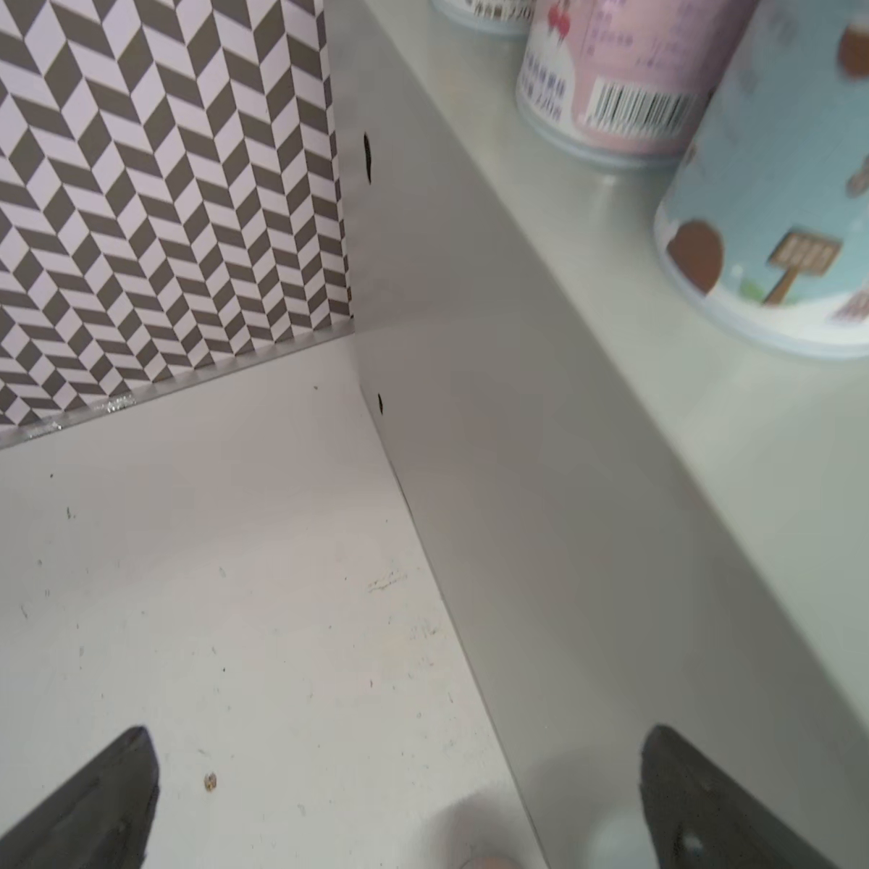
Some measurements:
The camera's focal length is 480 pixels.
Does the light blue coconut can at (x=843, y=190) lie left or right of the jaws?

right

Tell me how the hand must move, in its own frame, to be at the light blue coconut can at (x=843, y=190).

3.5 in right; 3.6 in up; 1.8 in forward

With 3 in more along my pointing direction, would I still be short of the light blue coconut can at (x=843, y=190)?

no

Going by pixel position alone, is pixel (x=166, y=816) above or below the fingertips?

below

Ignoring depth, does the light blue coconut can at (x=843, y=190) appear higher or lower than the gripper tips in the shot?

higher

